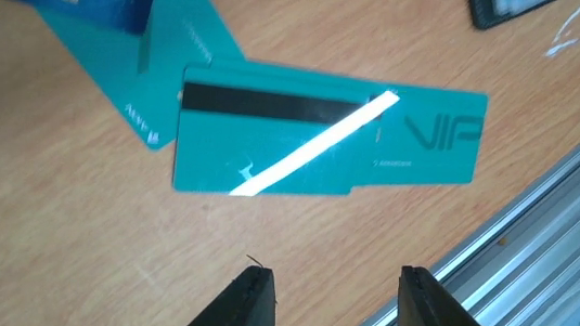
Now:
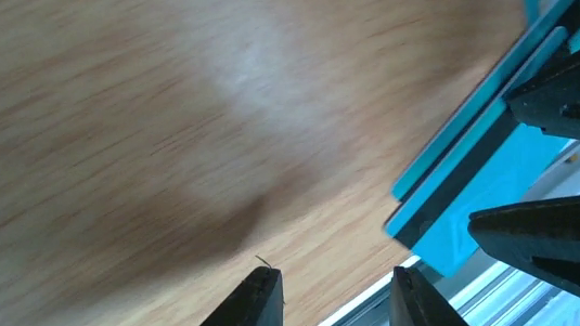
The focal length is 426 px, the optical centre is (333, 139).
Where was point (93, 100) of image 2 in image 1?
[186, 262]
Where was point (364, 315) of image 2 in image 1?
out of view
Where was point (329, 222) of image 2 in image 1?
[303, 304]
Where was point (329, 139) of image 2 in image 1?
[293, 261]
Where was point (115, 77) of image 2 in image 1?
[193, 252]
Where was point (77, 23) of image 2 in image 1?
[179, 236]
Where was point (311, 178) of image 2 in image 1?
[287, 281]
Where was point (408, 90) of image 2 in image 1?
[333, 231]
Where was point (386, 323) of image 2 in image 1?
out of view
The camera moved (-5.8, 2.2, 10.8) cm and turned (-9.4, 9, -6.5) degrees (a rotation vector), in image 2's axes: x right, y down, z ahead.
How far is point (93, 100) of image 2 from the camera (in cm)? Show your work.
Same point in image 1: (186, 262)
Lens distortion: small
With the camera's turn undone = (186, 262) rotated by (9.4, -9, 6.5) degrees = (102, 173)
Disparity in y = 173 - 100 = 73 px
Pixels from centre = 173 - 139 = 34 px
Depth = (focal length · move down - pixels from centre · move ahead) / disparity = (426 · 2.2 - 34 · 10.8) / 73 = (937.2 - 367.2) / 73 = 570 / 73 = 7.8 cm
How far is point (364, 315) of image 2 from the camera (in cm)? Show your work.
Same point in image 1: out of view, so can't triangulate
Depth ≈ 16.8 cm
